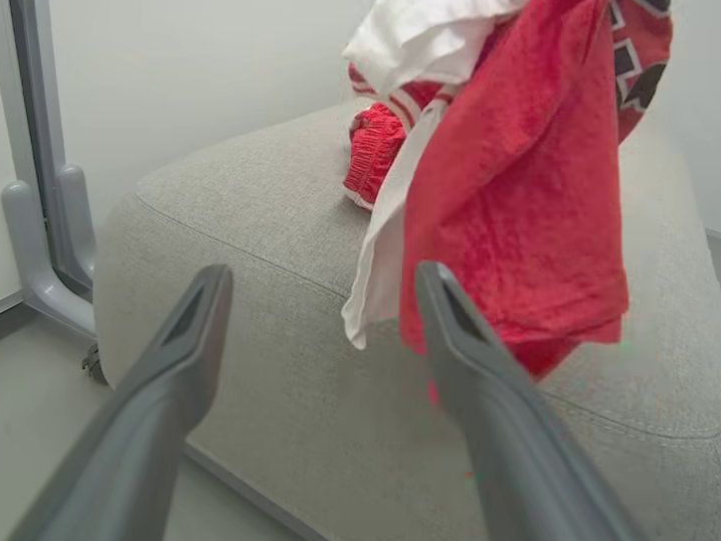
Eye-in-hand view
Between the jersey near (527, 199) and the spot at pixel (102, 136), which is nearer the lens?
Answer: The jersey near (527, 199).
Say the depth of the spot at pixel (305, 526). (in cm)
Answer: Approximately 45.8cm.
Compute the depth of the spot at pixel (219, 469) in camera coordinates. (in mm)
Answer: Approximately 507mm.
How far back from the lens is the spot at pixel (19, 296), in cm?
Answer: Approximately 67.5cm.
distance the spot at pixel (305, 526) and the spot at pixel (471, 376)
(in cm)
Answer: Approximately 44.5cm.
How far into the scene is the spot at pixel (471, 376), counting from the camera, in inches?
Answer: Approximately 3.0in.
